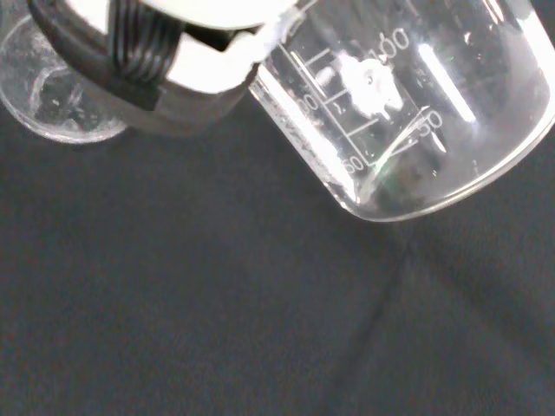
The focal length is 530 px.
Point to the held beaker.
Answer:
(408, 113)

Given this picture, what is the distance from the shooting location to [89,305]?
0.228m

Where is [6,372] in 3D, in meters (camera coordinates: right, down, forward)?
(-0.106, 0.064, 0.207)

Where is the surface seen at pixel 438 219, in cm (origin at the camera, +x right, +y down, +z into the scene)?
(10.4, 0.7, 35.0)

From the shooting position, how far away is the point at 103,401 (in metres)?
0.224

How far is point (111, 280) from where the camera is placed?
234mm

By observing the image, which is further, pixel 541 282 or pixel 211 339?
pixel 541 282

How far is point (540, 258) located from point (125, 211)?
0.310m

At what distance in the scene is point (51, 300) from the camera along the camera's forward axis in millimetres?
220

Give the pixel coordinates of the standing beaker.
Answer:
(54, 97)

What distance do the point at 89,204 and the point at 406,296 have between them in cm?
19.2

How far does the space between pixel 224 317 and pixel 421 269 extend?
139 mm

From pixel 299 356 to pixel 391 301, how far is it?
0.238 ft

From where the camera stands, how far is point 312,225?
0.296 metres

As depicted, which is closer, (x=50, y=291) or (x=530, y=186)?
(x=50, y=291)

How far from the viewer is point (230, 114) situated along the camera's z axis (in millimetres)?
280

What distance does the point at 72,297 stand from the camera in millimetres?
225

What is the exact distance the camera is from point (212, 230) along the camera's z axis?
26.4 centimetres

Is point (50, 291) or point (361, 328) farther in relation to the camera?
point (361, 328)
